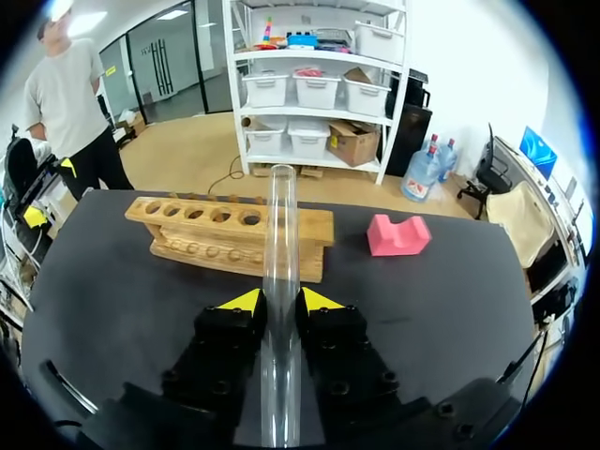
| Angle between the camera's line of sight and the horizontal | 50 degrees |
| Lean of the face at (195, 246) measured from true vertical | 80 degrees |
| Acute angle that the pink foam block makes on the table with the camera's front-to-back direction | 89 degrees |
